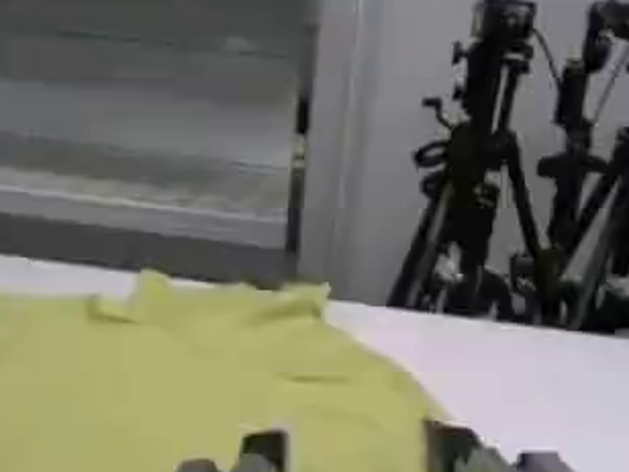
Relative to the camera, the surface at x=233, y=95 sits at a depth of one hundred thirty centimetres.
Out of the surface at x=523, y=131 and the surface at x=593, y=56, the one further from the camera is the surface at x=523, y=131.
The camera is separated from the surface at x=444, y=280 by one hundred centimetres.
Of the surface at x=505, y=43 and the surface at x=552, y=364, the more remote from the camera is the surface at x=505, y=43.
